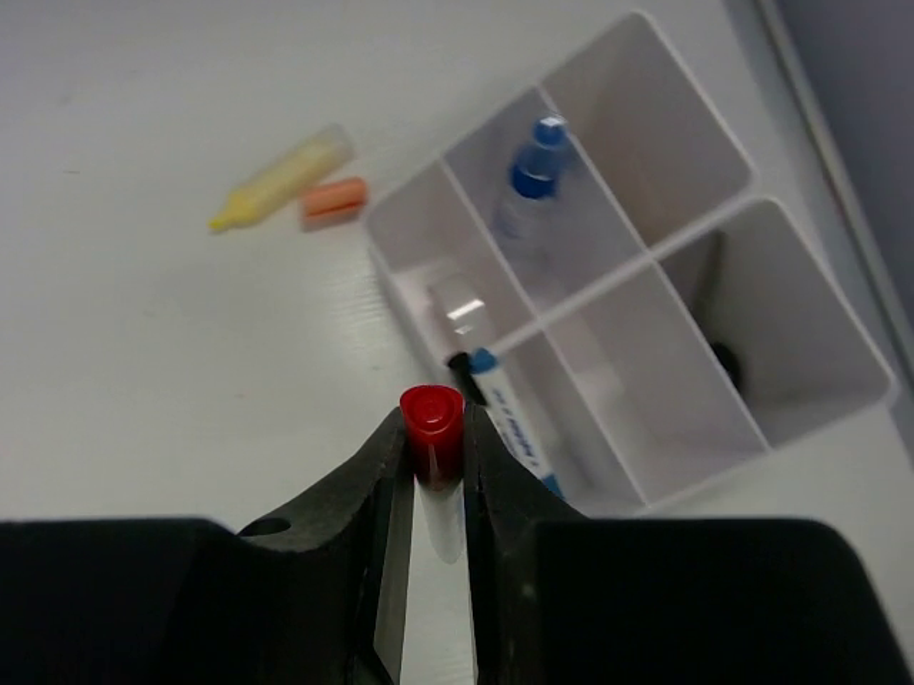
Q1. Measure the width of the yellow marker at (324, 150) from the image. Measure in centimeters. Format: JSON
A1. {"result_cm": 2.4}

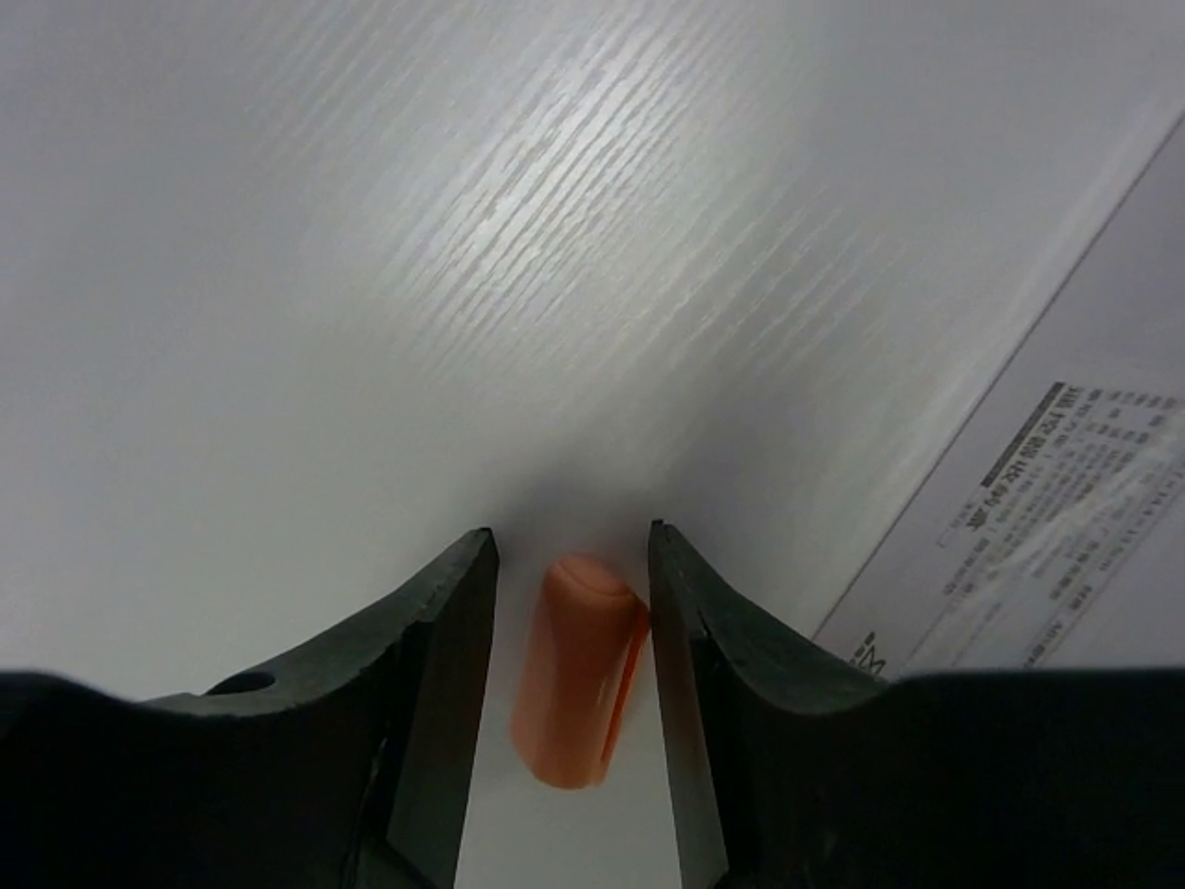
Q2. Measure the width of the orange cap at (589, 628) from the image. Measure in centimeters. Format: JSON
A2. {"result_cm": 2.0}

